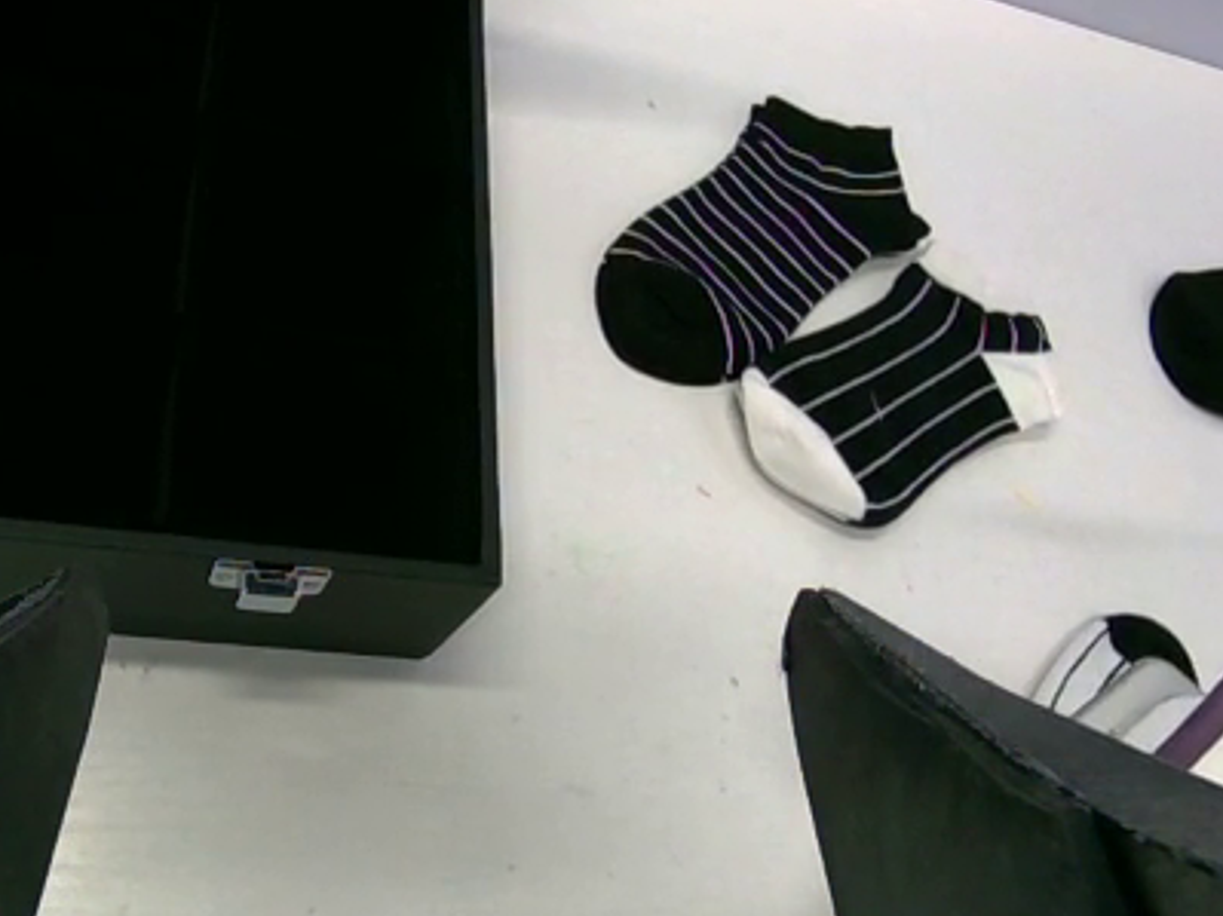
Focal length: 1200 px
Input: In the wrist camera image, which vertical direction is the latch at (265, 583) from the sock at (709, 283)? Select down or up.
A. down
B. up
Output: A
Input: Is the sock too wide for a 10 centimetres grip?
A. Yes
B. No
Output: B
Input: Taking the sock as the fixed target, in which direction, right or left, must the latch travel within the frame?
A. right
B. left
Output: A
